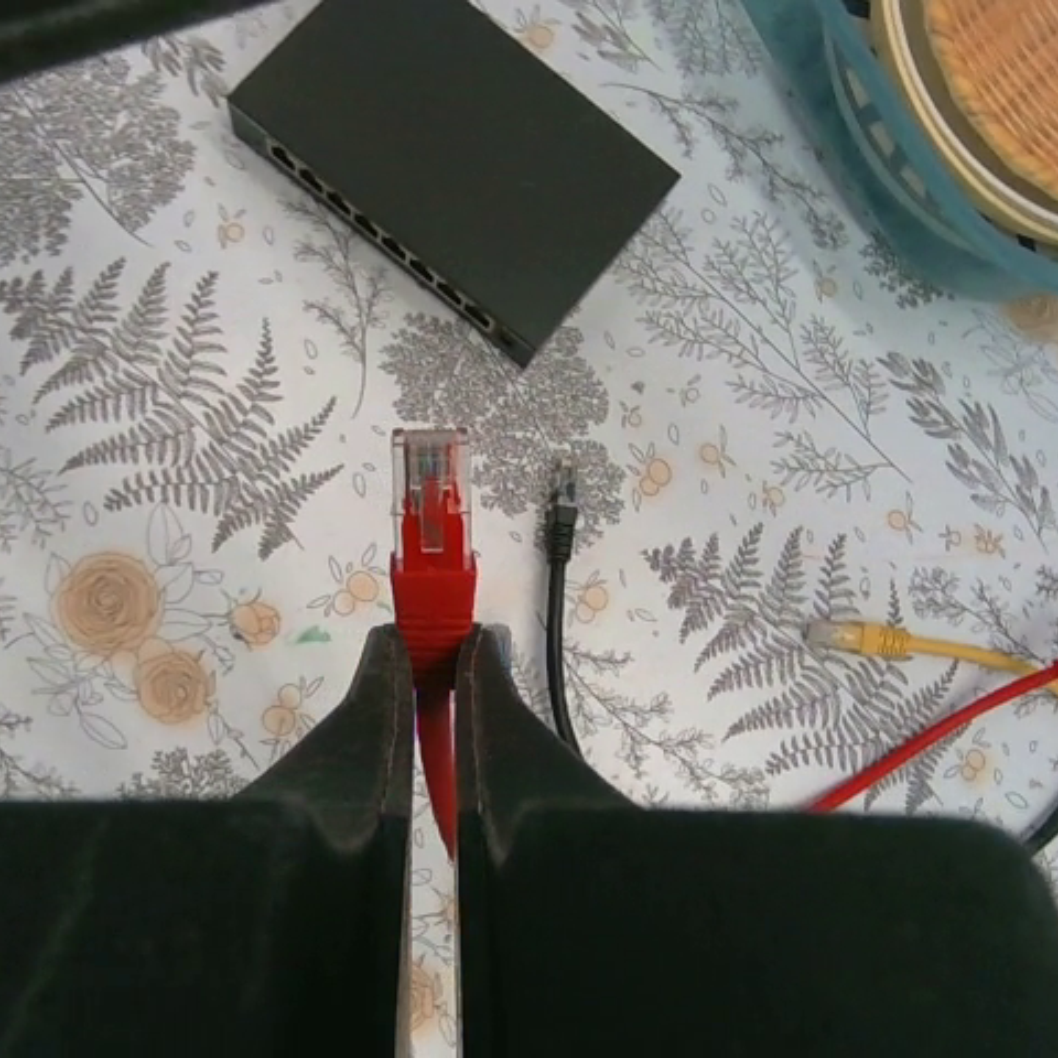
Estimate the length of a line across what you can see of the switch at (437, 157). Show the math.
Physical span ≈ 10.2 cm
Edges: (370, 240), (526, 49)
Span in the image = √((526 − 370)² + (240 − 49)²) = 247 px
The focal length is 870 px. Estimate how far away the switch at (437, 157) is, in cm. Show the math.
Depth = focal length × physical span ÷ span in the image = 870 × 10.2 ÷ 247 = 35.9 cm
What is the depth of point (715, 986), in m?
0.030
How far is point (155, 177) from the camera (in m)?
0.356
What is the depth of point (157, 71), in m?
0.362
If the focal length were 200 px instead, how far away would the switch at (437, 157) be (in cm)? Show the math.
Depth = focal length × physical span ÷ span in the image = 200 × 10.2 ÷ 247 = 8.3 cm
